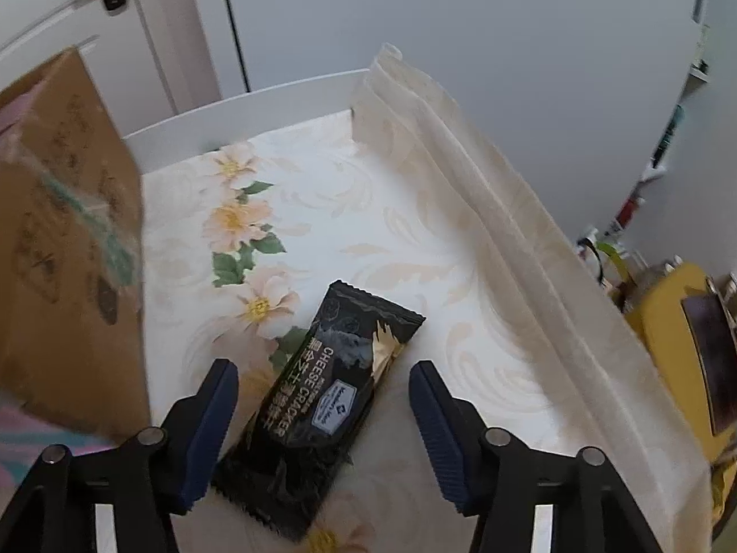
### The black cheese cracker packet — how wide is it in reality? I need it in metres.
About 0.034 meters

### What's the z-distance of the ridge from the camera? I need it in metres.
About 0.133 meters

